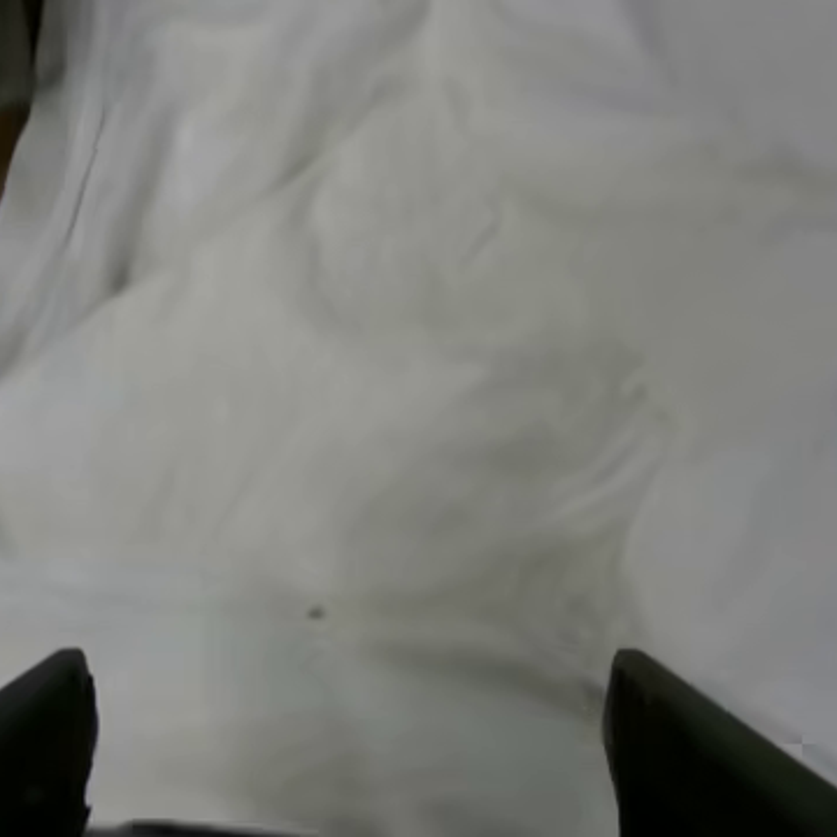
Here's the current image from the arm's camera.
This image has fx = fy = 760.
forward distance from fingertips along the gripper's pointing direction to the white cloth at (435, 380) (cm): 15.8
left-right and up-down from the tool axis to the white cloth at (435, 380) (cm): right by 2.6, down by 2.5
